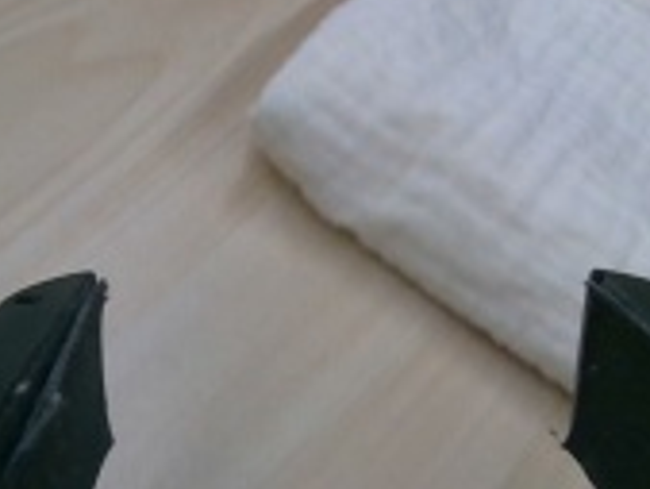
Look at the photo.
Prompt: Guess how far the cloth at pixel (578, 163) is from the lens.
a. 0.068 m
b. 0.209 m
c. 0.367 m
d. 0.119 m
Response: b.

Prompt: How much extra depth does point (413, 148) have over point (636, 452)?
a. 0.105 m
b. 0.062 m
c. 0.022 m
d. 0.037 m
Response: a.

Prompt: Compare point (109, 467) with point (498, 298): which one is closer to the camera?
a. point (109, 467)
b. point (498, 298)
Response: a.

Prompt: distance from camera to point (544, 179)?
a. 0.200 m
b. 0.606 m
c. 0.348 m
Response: a.

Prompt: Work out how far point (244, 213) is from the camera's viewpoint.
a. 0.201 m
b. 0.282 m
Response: a.

